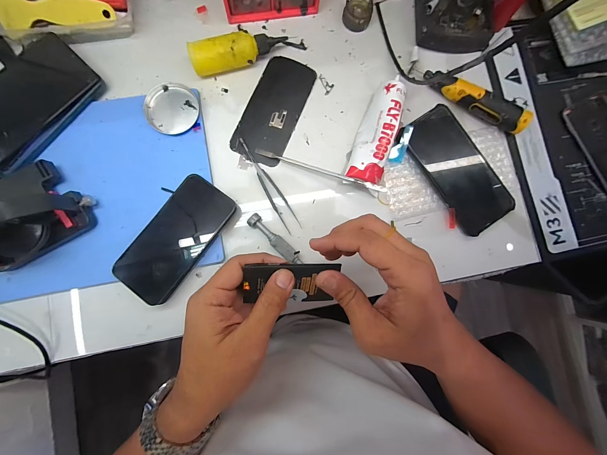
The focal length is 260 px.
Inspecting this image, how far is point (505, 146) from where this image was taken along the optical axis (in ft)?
1.162

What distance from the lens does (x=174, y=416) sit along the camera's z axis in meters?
0.205

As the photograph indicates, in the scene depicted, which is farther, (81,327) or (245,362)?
(81,327)

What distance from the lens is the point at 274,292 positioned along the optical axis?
220mm

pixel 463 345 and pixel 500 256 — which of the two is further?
pixel 500 256

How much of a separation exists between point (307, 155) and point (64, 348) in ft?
1.200

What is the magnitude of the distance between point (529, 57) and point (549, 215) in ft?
0.739

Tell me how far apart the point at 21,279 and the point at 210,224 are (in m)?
0.228

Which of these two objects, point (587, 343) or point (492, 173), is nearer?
point (492, 173)

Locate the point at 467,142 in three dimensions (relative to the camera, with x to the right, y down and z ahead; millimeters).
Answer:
(210, -108, 338)

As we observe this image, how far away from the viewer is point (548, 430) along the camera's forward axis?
0.835 ft

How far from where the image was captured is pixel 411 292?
18.9 cm

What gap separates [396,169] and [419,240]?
0.095 m

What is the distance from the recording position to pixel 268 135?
34.1 centimetres

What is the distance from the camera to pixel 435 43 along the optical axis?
359 mm

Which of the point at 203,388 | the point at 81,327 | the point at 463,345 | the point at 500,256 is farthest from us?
the point at 500,256

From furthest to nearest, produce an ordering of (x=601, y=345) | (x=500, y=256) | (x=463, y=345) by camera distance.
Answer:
1. (x=601, y=345)
2. (x=500, y=256)
3. (x=463, y=345)

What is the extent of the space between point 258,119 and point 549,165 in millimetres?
396

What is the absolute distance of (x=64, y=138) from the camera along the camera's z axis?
318 mm

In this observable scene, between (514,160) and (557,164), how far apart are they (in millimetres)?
61

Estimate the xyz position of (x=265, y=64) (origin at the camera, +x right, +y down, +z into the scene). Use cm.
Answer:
(-5.0, -21.7, 35.1)

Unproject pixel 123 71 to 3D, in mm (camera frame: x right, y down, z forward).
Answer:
(-229, -200, 337)

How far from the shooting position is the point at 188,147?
32.8cm
